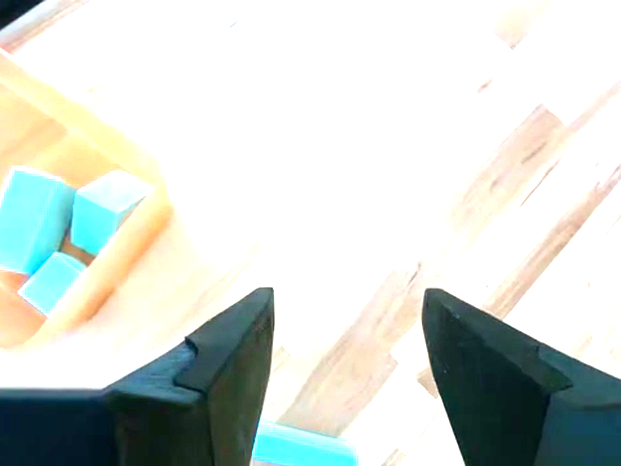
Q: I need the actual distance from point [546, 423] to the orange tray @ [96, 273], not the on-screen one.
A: Roughly 0.231 metres.
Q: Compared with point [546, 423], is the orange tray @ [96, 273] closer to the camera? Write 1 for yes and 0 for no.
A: 0
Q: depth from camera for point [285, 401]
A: Roughly 0.273 metres.
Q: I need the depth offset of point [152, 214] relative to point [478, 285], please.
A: Roughly -0.046 metres.
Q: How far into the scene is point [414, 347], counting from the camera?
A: Roughly 0.287 metres.
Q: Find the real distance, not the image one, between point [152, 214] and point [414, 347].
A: Roughly 0.193 metres.
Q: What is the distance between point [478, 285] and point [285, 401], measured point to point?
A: Roughly 0.158 metres.
